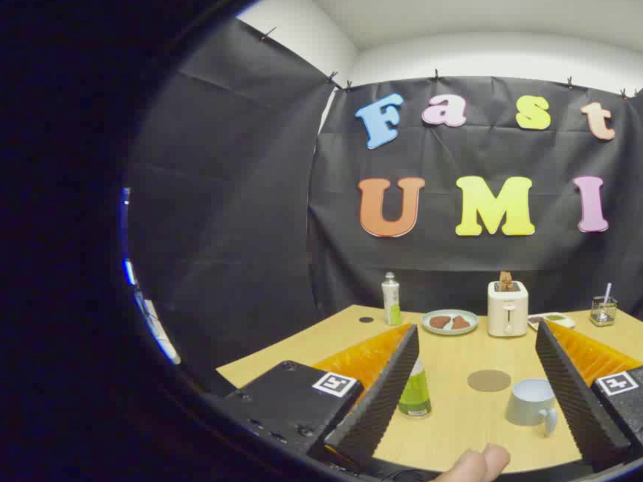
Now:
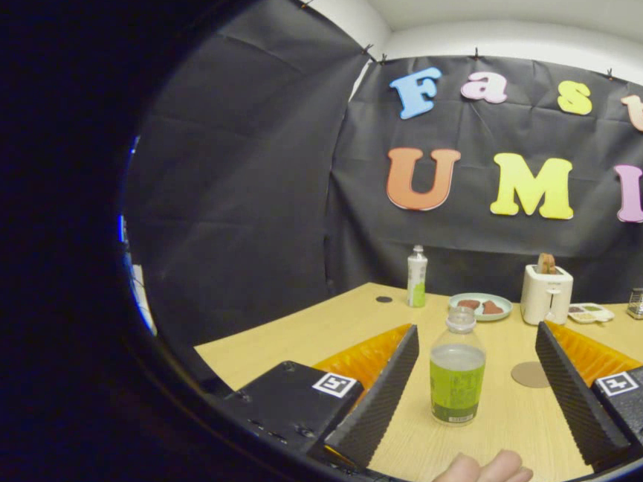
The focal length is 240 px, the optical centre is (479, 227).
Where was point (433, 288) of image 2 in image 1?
[408, 307]
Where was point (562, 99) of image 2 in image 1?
[520, 115]
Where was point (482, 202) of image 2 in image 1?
[448, 225]
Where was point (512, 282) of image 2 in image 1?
[479, 297]
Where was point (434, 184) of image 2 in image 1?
[402, 211]
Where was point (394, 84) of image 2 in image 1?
[359, 113]
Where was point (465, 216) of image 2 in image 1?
[433, 239]
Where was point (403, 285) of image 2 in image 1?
[381, 306]
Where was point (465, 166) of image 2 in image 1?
[430, 192]
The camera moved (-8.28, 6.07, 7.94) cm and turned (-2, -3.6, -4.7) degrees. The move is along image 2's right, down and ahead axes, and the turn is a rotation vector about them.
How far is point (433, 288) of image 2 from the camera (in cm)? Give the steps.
Match in image 1: (408, 307)
Lens distortion: too large to triangulate
Depth by eye ≈ 90.9 cm
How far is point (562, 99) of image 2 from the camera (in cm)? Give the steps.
Match in image 1: (520, 115)
Lens distortion: too large to triangulate
Depth by eye ≈ 100.3 cm
